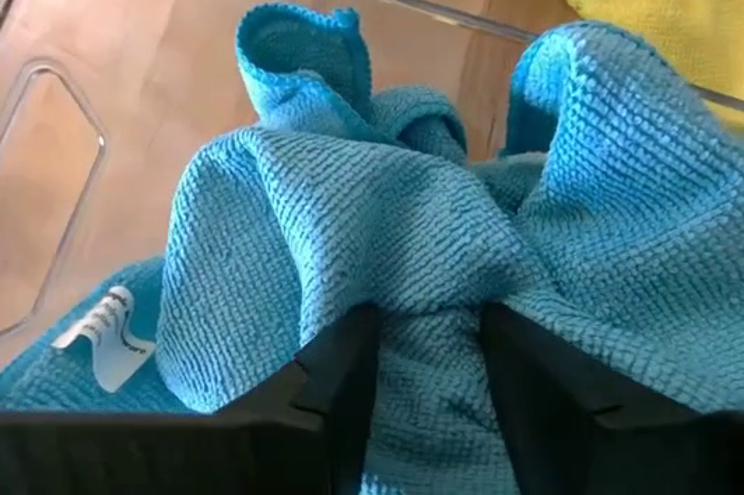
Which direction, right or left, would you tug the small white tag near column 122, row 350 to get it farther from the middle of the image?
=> left
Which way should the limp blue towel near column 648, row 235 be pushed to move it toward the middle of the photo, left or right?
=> left
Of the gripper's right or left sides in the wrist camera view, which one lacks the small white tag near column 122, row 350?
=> right
